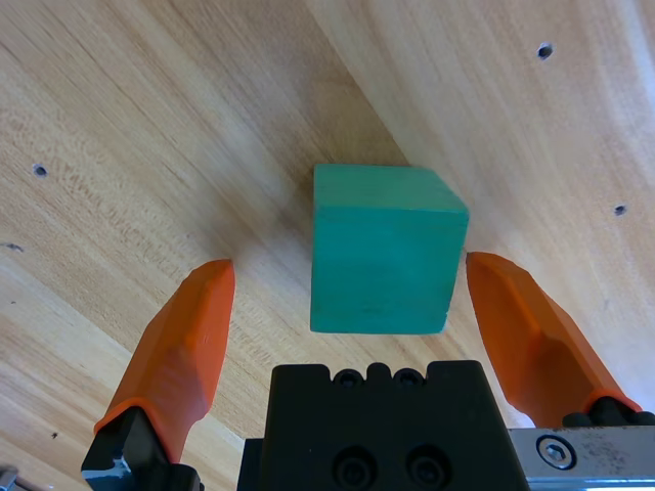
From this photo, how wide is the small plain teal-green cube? Approximately 4.0cm.
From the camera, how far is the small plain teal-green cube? The small plain teal-green cube sits about 10.6cm away.
